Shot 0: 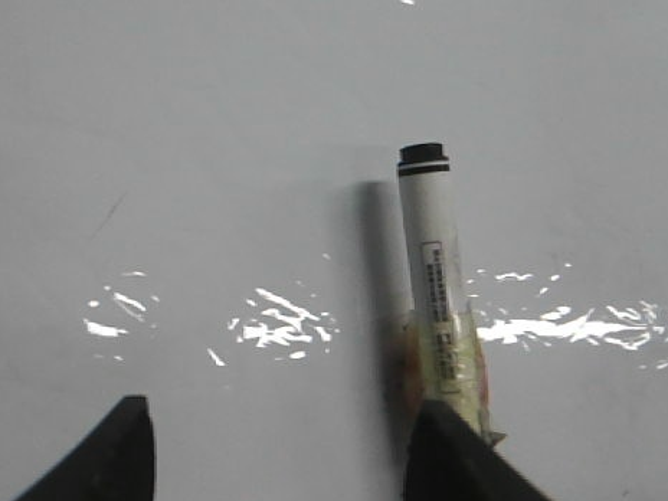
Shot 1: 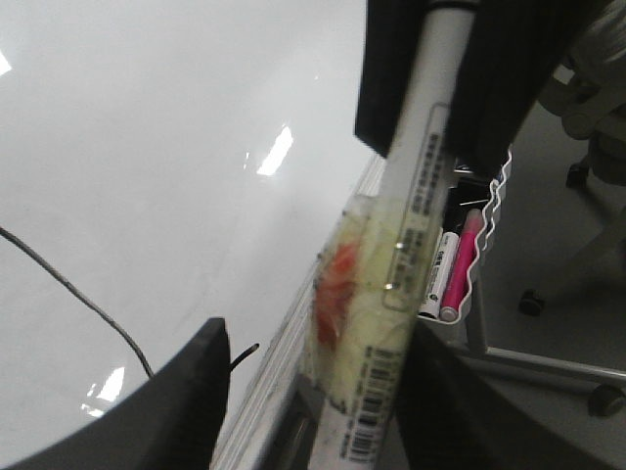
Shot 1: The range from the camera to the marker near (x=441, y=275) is 44.0 cm.
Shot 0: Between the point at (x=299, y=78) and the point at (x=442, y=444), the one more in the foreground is the point at (x=442, y=444).
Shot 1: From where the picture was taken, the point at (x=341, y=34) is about 38.5 cm away.
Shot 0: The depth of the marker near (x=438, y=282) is 21.3 cm.
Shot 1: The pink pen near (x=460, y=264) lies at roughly 44.5 cm from the camera.
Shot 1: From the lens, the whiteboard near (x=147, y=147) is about 25.4 cm away.
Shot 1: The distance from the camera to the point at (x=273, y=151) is 29.8 cm.
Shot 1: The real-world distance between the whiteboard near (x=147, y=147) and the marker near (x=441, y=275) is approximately 29.0 cm.
